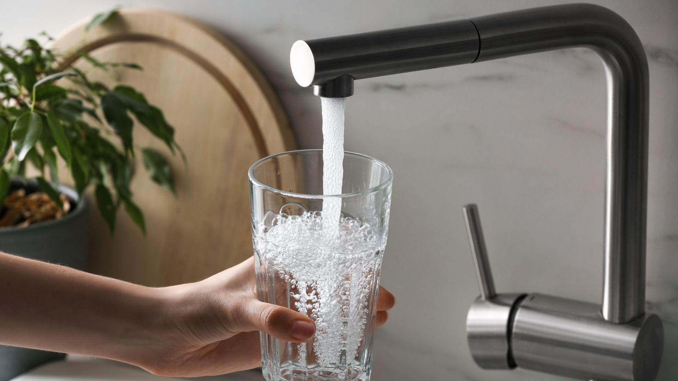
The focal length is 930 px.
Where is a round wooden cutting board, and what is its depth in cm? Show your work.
Pixel: (206, 137)
Edges: (176, 15), (190, 281)
Span in pixels = √((190 − 176)² + (281 − 15)²) = 266 px
Physical span ≈ 24.0 cm
Distance from the camera = focal length × physical span ÷ span in pixels = 930 × 24.0 ÷ 266 = 83.9 cm
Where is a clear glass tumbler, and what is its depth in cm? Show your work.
Pixel: (320, 261)
Edges: (316, 150), (324, 380)
Span in pixels = √((324 − 316)² + (380 − 150)²) = 230 px
Physical span ≈ 13.4 cm
Distance from the camera = focal length × physical span ÷ span in pixels = 930 × 13.4 ÷ 230 = 54.2 cm
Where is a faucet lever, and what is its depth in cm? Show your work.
Pixel: (479, 251)
Edges: (468, 204), (489, 298)
Span in pixels = √((489 − 468)² + (298 − 204)²) = 96 px
Physical span ≈ 6.8 cm
Distance from the camera = focal length × physical span ÷ span in pixels = 930 × 6.8 ÷ 96 = 65.9 cm
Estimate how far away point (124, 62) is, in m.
0.857
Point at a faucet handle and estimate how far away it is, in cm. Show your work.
Pixel: (487, 306)
Edges: (473, 204), (497, 368)
Span in pixels = √((497 − 473)² + (368 − 204)²) = 166 px
Physical span ≈ 11.6 cm
Distance from the camera = focal length × physical span ÷ span in pixels = 930 × 11.6 ÷ 166 = 65.0 cm
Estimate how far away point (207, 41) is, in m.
0.795
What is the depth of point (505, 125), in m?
0.700
